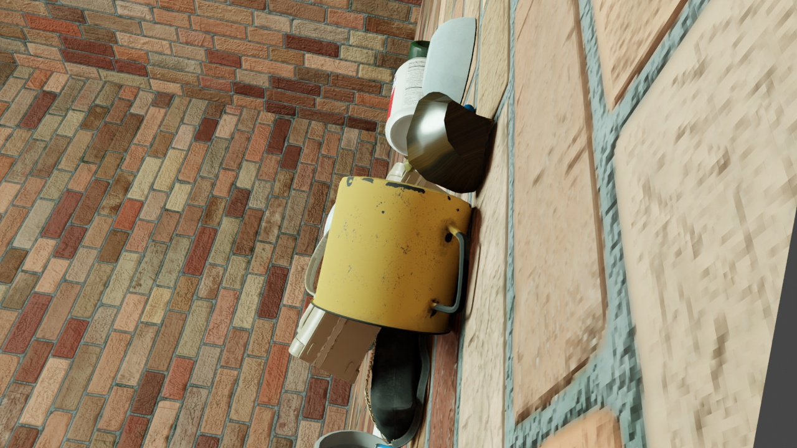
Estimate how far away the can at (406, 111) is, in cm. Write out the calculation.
Edges: (414, 58), (397, 152)
Real span ≈ 11.7 cm
Span in the image = √((414 − 397)² + (152 − 58)²) = 96 px
Focal length ≈ 570 px
Distance from the camera = focal length × real span / span in the image = 570 × 11.7 / 96 = 69.5 cm
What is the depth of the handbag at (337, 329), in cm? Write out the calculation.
Edges: (406, 162), (310, 363)
Real span ≈ 21.5 cm
Span in the image = √((406 − 310)² + (363 − 162)²) = 223 px
Distance from the camera = focal length × real span / span in the image = 570 × 21.5 / 223 = 55.0 cm
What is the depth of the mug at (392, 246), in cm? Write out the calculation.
Edges: (410, 184), (380, 326)
Real span ≈ 10.1 cm
Span in the image = √((410 − 380)² + (326 − 184)²) = 145 px
Distance from the camera = focal length × real span / span in the image = 570 × 10.1 / 145 = 39.7 cm
